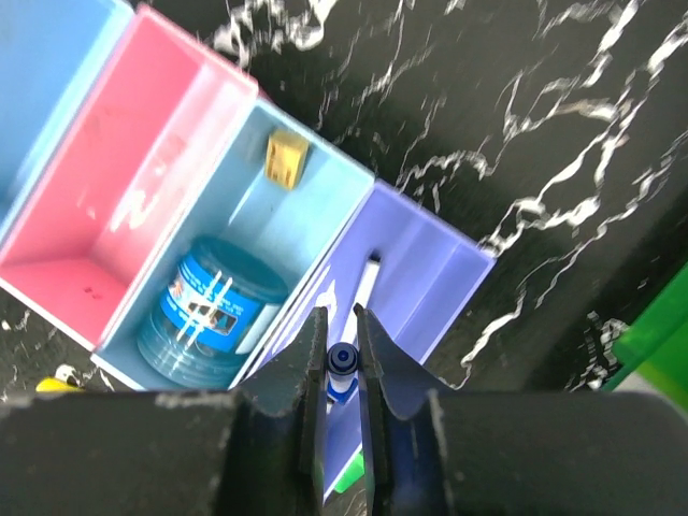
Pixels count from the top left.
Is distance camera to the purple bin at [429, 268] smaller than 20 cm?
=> no
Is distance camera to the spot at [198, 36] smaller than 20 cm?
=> no
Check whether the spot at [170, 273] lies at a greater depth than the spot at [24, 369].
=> no
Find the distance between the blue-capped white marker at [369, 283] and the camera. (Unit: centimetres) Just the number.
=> 27.8
